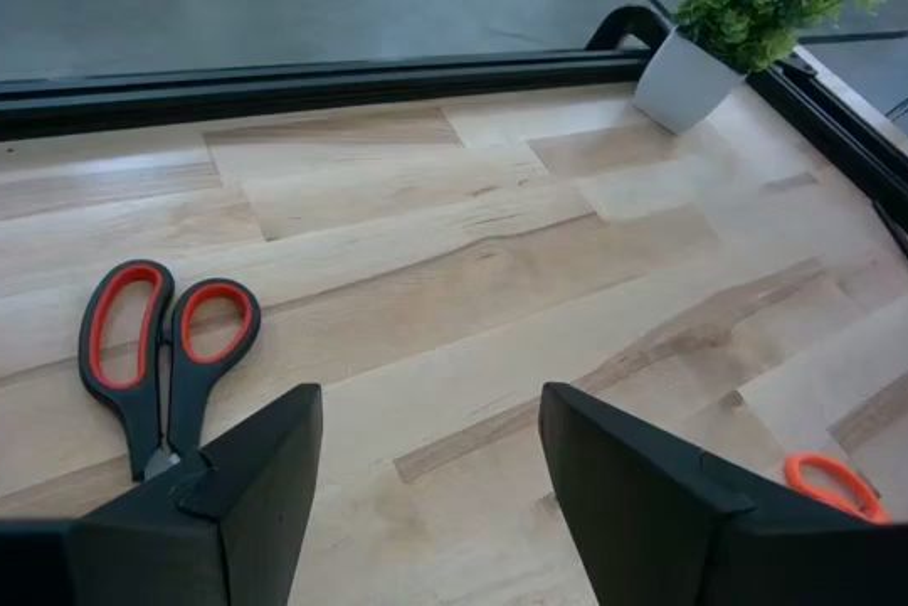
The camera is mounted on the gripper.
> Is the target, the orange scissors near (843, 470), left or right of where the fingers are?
Right.
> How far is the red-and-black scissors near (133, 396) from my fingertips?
Around 6.3 inches, I'd say.
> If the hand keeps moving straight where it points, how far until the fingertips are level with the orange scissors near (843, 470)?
6.5 inches more.
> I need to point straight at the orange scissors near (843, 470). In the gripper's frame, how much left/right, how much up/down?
Move 10.0 inches right and 5.5 inches down.
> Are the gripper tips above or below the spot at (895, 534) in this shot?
The gripper tips appear above the spot at (895, 534) in the shot.
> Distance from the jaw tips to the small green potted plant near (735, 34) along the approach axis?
13.7 inches along the approach axis.
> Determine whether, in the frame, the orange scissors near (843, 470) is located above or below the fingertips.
The orange scissors near (843, 470) appears below the fingertips in the frame.
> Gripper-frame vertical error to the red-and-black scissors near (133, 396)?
You'd move 2.1 inches down.
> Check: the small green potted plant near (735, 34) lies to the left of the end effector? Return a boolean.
false
